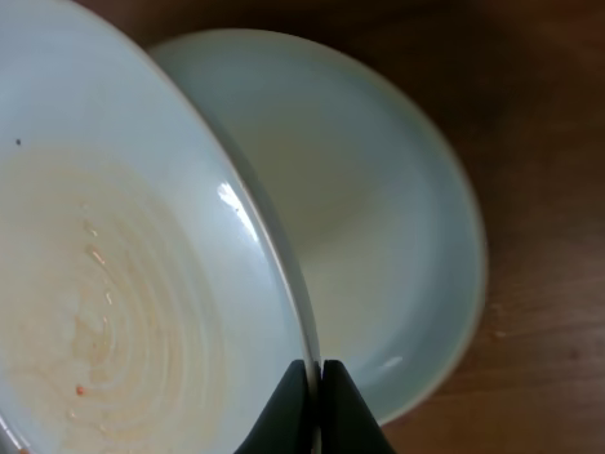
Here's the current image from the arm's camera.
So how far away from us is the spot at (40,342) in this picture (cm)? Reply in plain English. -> 12 cm from the camera.
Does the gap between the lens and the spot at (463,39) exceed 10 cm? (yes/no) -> Yes.
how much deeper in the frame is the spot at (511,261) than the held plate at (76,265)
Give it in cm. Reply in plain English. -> Close to 7 cm.
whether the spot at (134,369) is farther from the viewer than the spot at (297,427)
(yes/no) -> Yes.
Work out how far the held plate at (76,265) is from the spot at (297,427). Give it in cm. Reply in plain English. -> Just about 8 cm.
